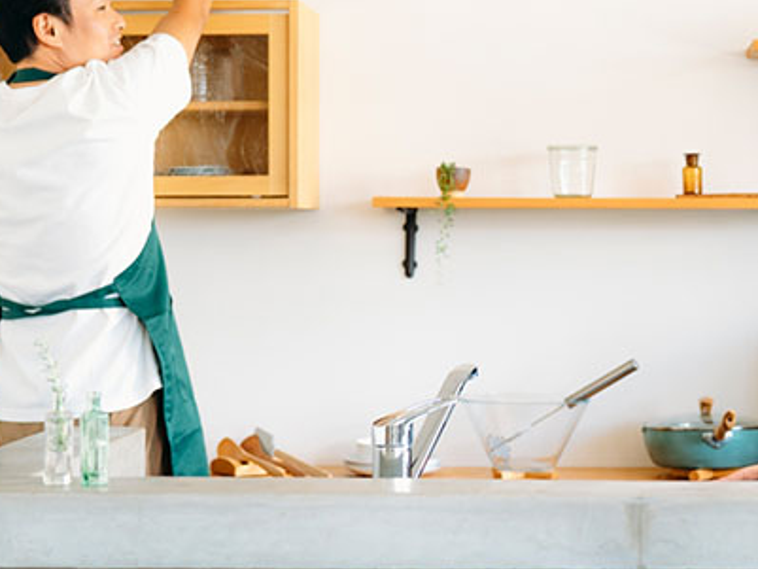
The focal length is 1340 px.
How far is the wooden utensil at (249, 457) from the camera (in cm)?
322.4
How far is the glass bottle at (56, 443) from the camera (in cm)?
172.7
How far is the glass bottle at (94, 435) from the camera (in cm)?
171.1
